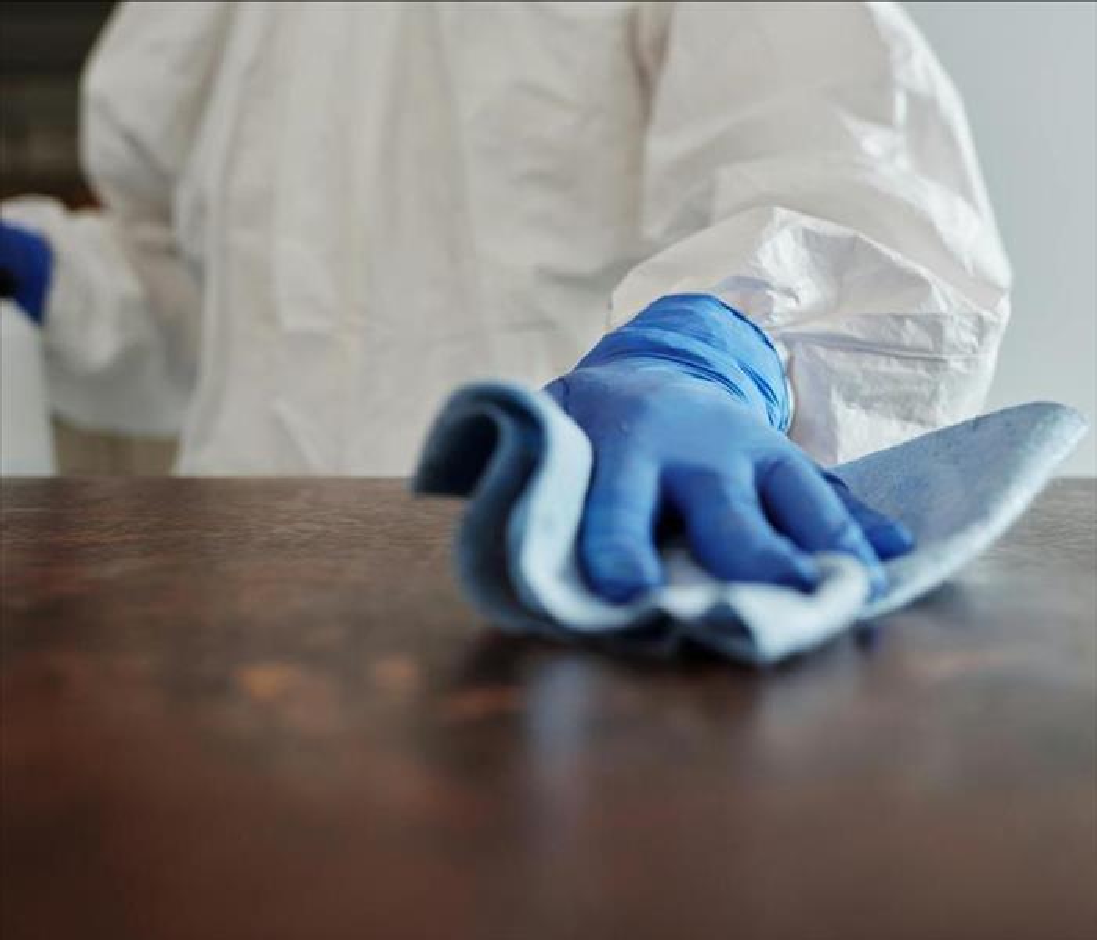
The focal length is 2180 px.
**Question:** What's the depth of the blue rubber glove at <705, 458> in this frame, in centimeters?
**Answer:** 89.9

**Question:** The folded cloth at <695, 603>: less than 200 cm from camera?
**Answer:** yep

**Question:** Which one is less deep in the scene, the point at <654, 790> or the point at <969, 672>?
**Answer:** point at <654, 790>

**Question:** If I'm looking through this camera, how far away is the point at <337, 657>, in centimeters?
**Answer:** 82.1

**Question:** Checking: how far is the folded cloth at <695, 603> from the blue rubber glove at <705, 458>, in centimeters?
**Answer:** 12.1

